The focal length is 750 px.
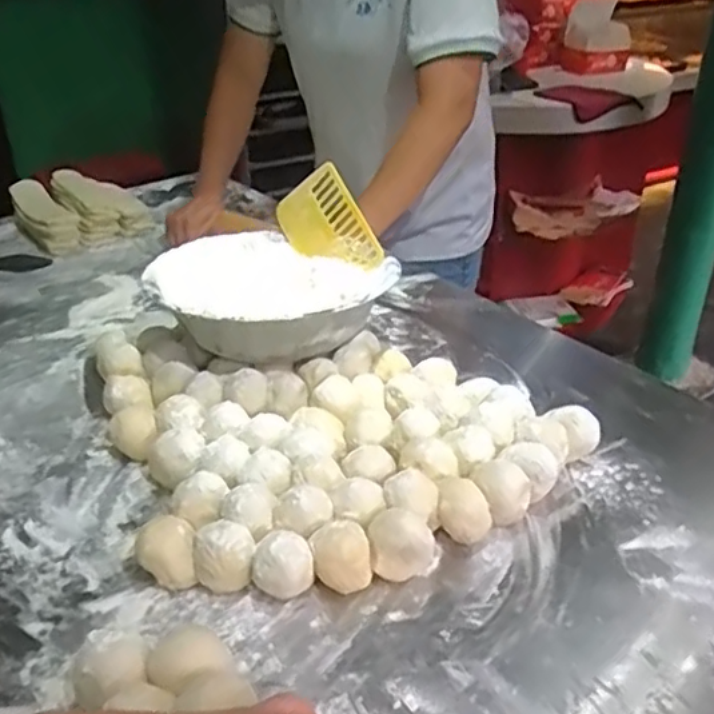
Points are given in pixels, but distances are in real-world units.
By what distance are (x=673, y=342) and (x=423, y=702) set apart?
6.537 feet

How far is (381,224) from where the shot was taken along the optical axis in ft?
3.472

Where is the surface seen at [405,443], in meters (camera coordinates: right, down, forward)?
(0.046, 0.083, 0.717)

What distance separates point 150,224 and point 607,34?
72.59 inches

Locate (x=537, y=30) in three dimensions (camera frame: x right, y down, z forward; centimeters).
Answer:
(56.1, -101.8, 234.3)

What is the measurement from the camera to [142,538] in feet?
1.984

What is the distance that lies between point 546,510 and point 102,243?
2.938 feet

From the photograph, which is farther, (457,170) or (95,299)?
(457,170)

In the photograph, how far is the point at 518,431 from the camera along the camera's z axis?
0.727m

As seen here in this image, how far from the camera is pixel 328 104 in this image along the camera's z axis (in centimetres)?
121.1

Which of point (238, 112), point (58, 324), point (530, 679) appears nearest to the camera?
point (530, 679)

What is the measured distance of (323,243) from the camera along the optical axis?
0.928m

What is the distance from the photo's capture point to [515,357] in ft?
3.041

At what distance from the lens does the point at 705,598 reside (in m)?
0.605

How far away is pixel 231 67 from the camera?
3.971 feet

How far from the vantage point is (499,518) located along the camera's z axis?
0.661m

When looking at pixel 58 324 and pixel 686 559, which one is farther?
pixel 58 324

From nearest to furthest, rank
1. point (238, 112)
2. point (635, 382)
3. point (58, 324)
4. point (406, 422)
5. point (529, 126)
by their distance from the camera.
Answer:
point (406, 422) < point (635, 382) < point (58, 324) < point (238, 112) < point (529, 126)

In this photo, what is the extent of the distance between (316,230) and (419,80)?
265 millimetres

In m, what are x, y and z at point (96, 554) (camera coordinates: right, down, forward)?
(-0.227, 0.172, 0.654)

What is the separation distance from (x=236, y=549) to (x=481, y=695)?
215 millimetres

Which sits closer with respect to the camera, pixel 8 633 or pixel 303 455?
pixel 8 633

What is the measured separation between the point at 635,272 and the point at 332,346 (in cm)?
222.1
